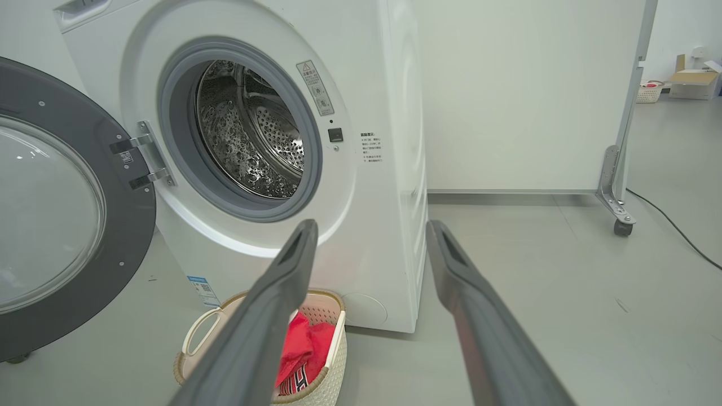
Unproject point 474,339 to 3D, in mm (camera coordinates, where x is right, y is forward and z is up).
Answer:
(26, 62, -31)

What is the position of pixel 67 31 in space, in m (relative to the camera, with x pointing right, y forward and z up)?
(-0.441, 0.390, 0.261)

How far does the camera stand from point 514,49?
704mm

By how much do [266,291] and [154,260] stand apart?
44.83 inches

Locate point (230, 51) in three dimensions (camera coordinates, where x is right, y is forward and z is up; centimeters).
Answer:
(-17.4, 36.9, 20.5)

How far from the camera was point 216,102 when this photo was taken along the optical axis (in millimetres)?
528

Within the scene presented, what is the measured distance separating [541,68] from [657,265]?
550 mm

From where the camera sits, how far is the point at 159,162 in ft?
1.611

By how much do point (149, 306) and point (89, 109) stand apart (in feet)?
1.896

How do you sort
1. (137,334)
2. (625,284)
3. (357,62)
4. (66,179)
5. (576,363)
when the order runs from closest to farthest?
(357,62) → (66,179) → (576,363) → (625,284) → (137,334)

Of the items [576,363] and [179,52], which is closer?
[179,52]

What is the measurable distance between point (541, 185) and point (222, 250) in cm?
91.2

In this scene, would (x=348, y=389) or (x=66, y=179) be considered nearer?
(x=66, y=179)

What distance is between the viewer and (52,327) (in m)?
0.380

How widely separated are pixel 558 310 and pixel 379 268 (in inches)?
15.63

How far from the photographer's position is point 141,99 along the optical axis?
17.35 inches

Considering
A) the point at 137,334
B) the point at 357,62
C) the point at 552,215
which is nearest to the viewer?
the point at 357,62

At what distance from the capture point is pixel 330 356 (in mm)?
392

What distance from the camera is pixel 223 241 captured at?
54.1 centimetres

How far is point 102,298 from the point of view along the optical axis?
0.436 meters

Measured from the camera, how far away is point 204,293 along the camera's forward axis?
25.71 inches

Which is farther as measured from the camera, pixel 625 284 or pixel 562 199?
pixel 562 199

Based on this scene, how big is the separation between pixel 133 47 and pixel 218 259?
389mm
